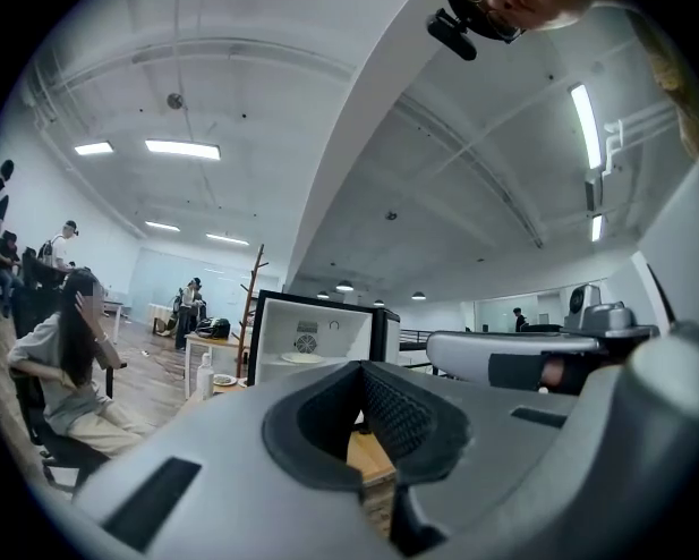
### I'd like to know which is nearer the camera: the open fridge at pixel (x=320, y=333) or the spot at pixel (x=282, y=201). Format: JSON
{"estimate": "open fridge at pixel (x=320, y=333)"}

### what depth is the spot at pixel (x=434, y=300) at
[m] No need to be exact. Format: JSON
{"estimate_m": 5.5}

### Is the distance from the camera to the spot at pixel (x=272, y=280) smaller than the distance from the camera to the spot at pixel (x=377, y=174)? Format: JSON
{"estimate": false}

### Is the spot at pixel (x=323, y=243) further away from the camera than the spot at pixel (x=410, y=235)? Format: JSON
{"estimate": true}

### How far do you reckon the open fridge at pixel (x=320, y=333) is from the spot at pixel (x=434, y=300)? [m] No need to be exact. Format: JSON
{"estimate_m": 5.7}

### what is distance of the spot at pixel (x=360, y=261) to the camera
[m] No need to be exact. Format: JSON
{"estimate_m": 5.1}

